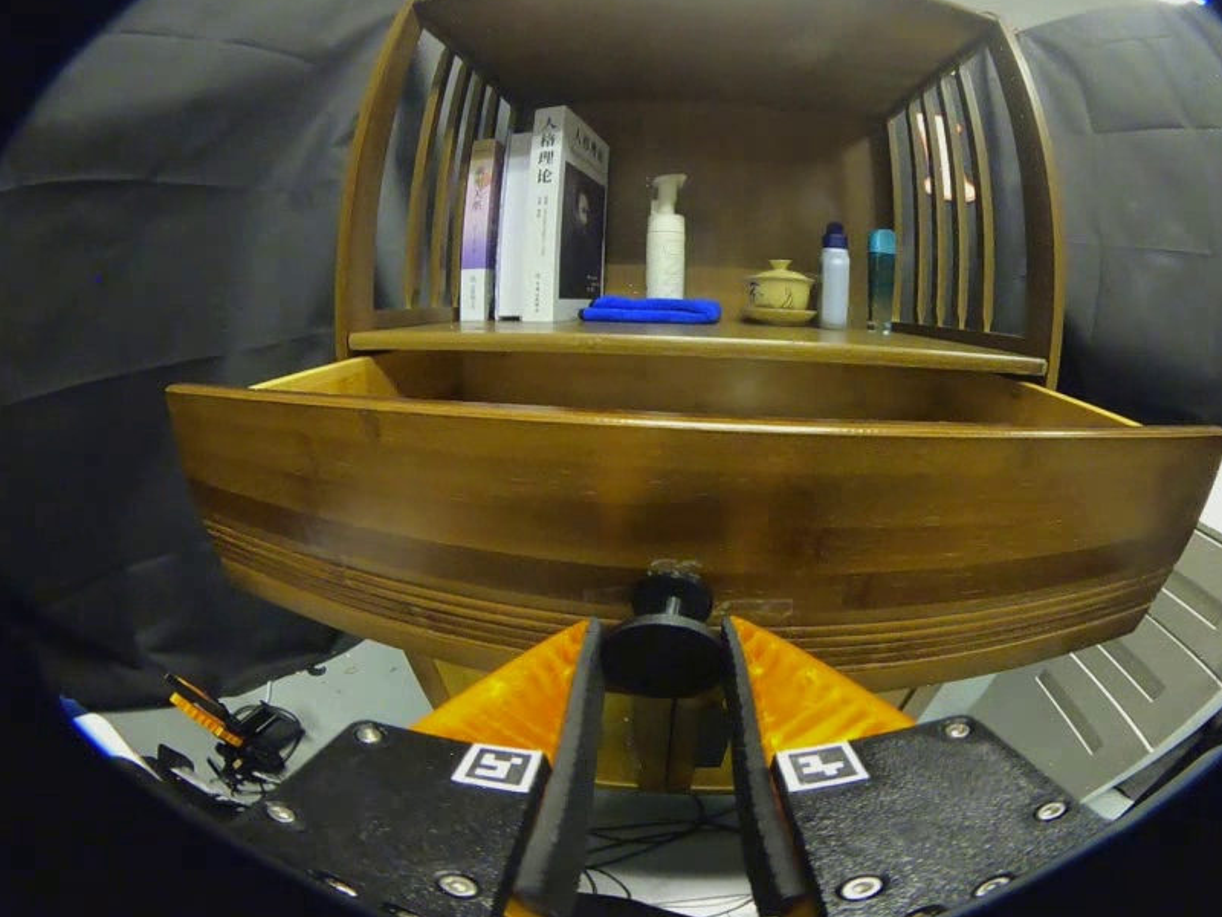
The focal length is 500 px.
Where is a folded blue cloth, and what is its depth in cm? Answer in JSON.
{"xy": [653, 312], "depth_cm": 49.6}
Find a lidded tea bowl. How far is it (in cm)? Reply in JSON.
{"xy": [779, 291], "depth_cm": 52.1}
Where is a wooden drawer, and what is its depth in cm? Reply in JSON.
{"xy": [692, 517], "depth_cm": 14.1}
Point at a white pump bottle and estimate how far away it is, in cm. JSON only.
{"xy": [665, 240], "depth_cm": 54.8}
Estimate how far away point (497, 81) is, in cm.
47.8
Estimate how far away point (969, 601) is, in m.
0.14
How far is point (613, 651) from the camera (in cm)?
11.7
